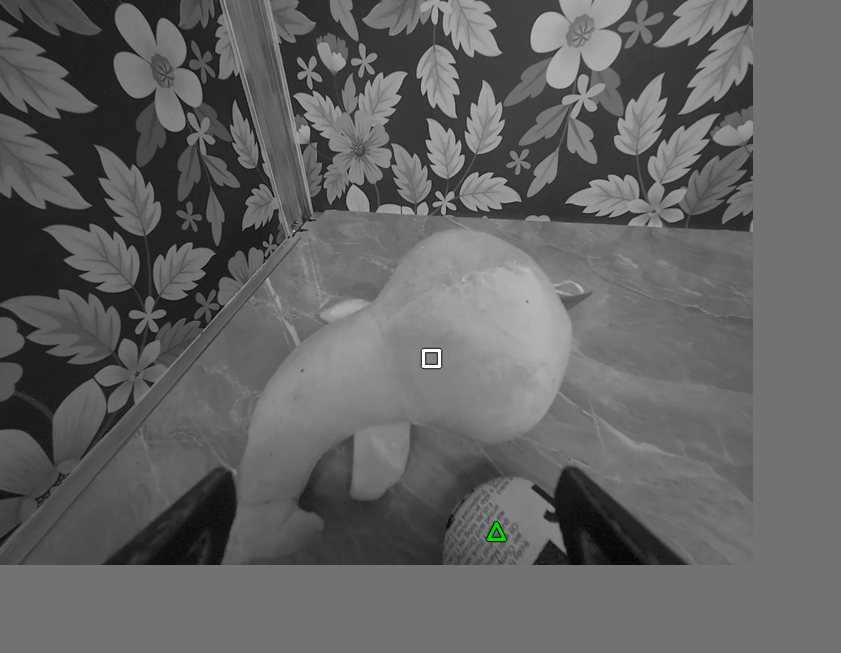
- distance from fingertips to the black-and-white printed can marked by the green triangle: 78 mm
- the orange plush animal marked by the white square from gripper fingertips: 76 mm
